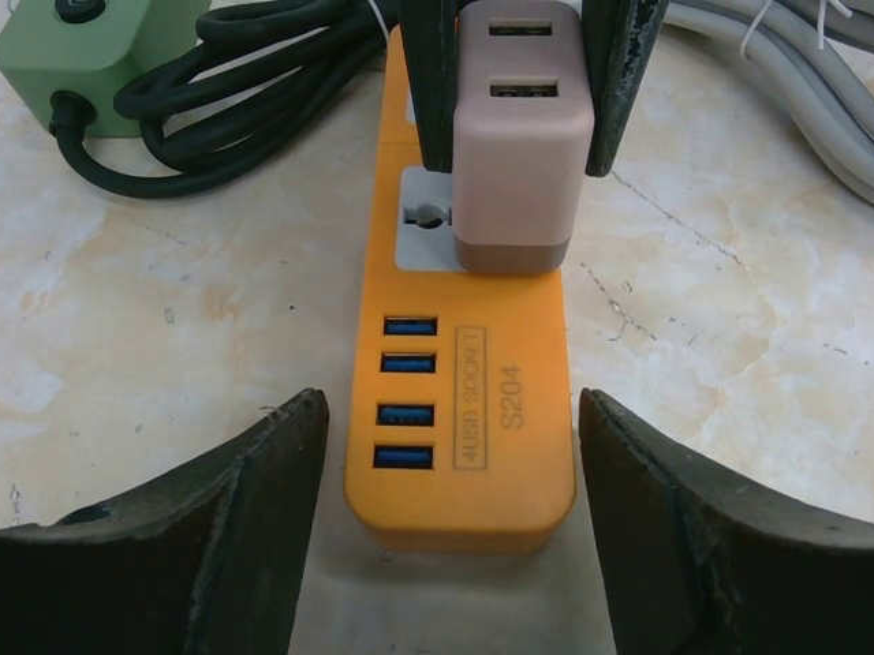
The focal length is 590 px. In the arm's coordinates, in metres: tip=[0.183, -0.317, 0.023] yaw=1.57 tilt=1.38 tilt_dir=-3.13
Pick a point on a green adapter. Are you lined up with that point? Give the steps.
Green adapter: pixel (101, 47)
Spot straight below the gripper: (450, 403)
Error right in the image: about -0.111 m
Error up in the image: about 0.114 m
Image right, in the arm's axes = (cos(yaw), sin(yaw)) = (cos(1.57), sin(1.57)) = (0.001, 1.000)
Image up, in the arm's axes = (-sin(yaw), cos(yaw)) = (-1.000, 0.001)
Move = error right * image right + error up * image up = -0.111 * (0.001, 1.000) + 0.114 * (-1.000, 0.001) = (-0.114, -0.111) m
Target = tip + move = (0.183, -0.317) + (-0.114, -0.111) = (0.069, -0.428) m
Distance to move = sqrt((-0.114)^2 + (-0.111)^2) = 0.159 m
Lined up (within 0.02 m)? 0.159 >= 0.02, so no
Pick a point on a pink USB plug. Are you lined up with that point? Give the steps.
Pink USB plug: pixel (516, 137)
Spot straight below the gripper: (450, 403)
Error right in the image: about 0.015 m
Error up in the image: about 0.024 m
Image right, in the arm's axes = (cos(yaw), sin(yaw)) = (cos(1.57), sin(1.57)) = (0.001, 1.000)
Image up, in the arm's axes = (-sin(yaw), cos(yaw)) = (-1.000, 0.001)
Move = error right * image right + error up * image up = 0.015 * (0.001, 1.000) + 0.024 * (-1.000, 0.001) = (-0.024, 0.015) m
Target = tip + move = (0.183, -0.317) + (-0.024, 0.015) = (0.159, -0.302) m
Distance to move = sqrt((-0.024)^2 + 0.015^2) = 0.028 m
Lined up (within 0.02 m)? 0.028 >= 0.02, so no
